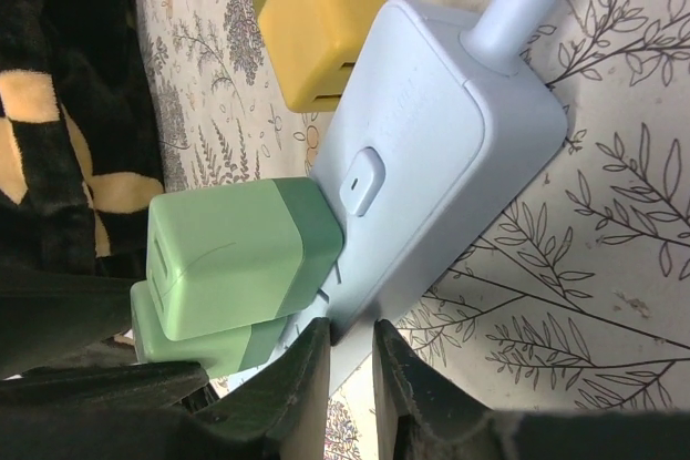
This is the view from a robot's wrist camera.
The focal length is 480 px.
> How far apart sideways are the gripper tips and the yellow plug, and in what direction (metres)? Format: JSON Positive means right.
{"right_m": -0.010}
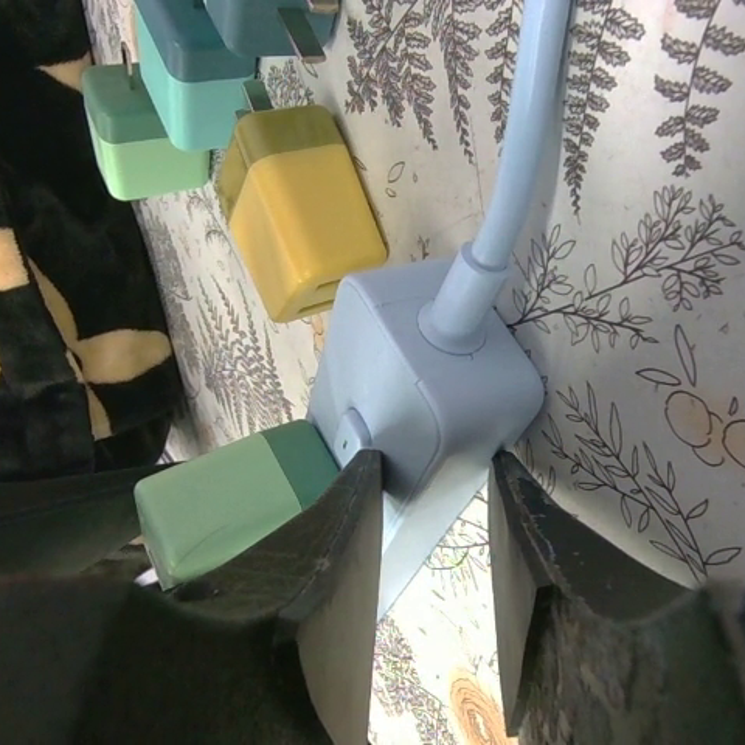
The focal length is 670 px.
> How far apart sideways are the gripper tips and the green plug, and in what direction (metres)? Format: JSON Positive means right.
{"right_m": -0.050}
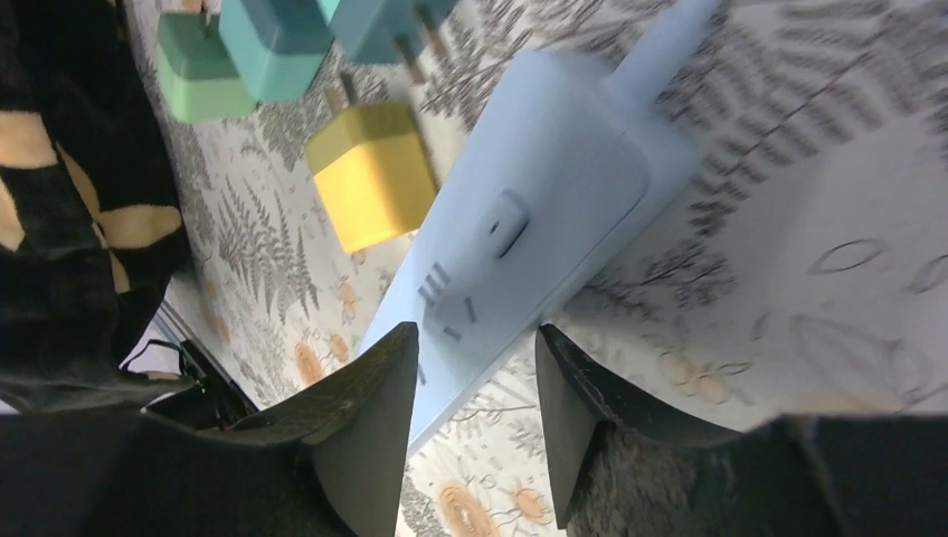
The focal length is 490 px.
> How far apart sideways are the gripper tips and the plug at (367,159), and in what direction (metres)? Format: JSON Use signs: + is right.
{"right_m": -0.036}
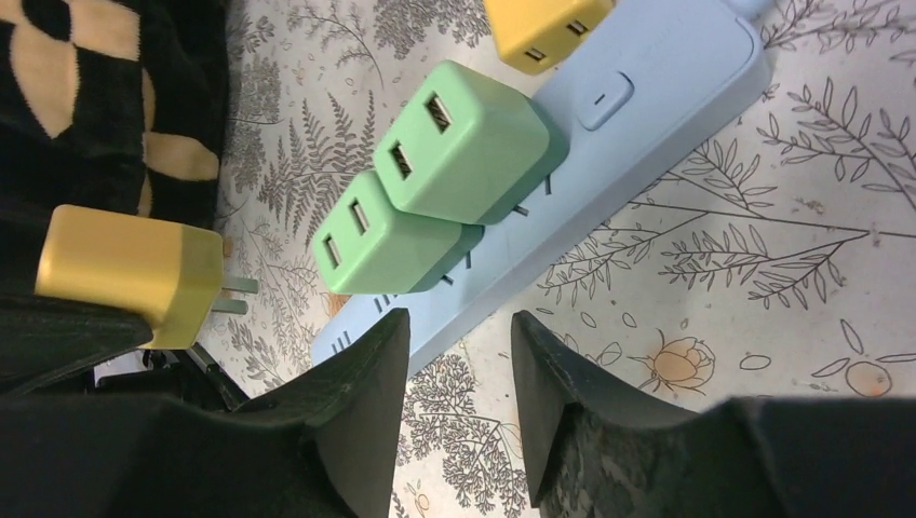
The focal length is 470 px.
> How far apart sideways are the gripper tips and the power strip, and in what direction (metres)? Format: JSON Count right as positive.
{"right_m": 0.061}
